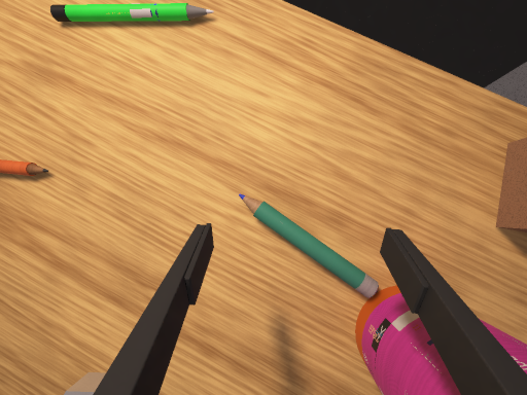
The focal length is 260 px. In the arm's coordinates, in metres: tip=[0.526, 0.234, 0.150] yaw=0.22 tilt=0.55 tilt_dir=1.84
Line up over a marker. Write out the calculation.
Marker: pixel (312, 247)
Where the gripper would land: (291, 228)
Offset right in the picture ≈ 0.014 m
Offset up in the picture ≈ -0.012 m
Picture right, in the arm's axes = (cos(yaw), sin(yaw)) = (cos(0.22), sin(0.22)) = (0.976, 0.218)
Picture up, in the arm's axes = (-sin(yaw), cos(yaw)) = (-0.218, 0.976)
Move = offset right * picture right + offset up * picture up = 0.014 * (0.976, 0.218) + (-0.012) * (-0.218, 0.976) = (0.016, -0.009) m
Target = tip + move = (0.526, 0.234) + (0.016, -0.009) = (0.542, 0.225) m
Length of the move = sqrt(0.016^2 + (-0.009)^2) = 0.018 m
Lined up already (within 0.02 m)? 0.018 < 0.02, so yes
